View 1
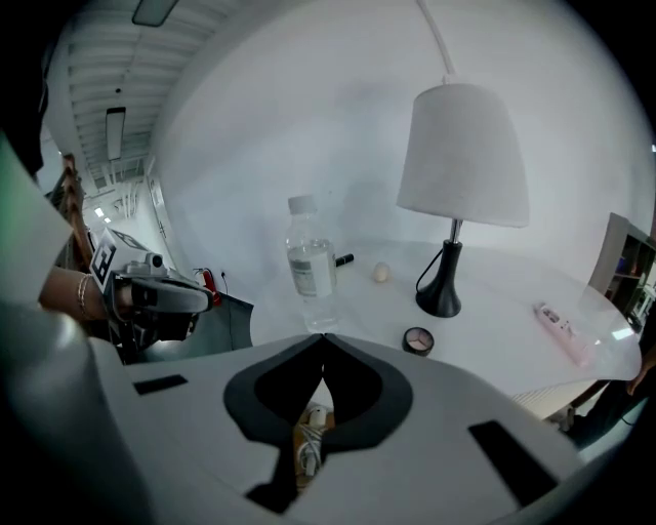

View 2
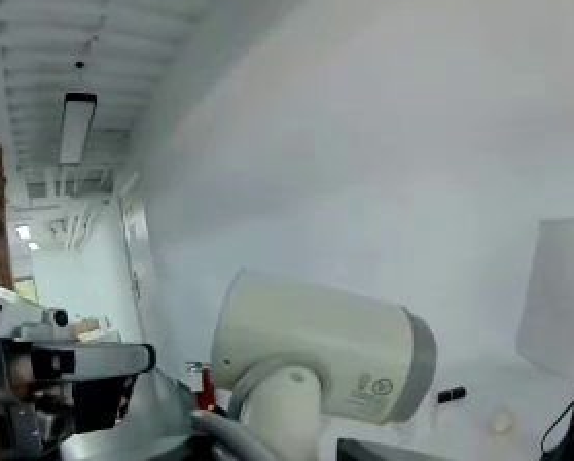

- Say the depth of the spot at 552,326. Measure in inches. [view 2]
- 11.0 in.
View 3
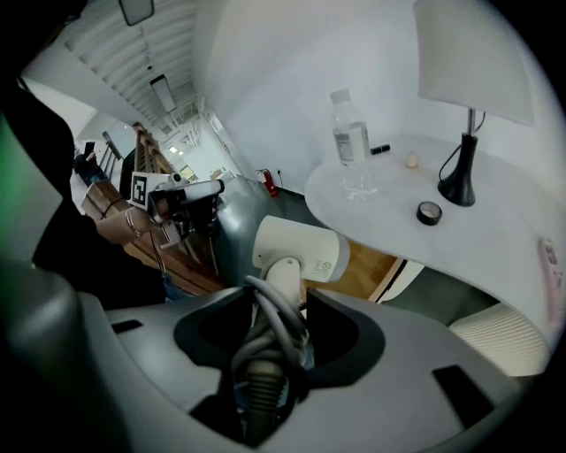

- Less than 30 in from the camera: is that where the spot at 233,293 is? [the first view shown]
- No.
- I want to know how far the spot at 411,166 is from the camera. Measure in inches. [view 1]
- 7.4 in.
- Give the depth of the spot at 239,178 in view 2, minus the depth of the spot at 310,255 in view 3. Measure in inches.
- 57.6 in.
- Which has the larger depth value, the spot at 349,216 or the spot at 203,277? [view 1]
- The spot at 203,277.
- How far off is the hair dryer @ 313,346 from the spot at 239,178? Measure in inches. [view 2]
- 59.6 in.
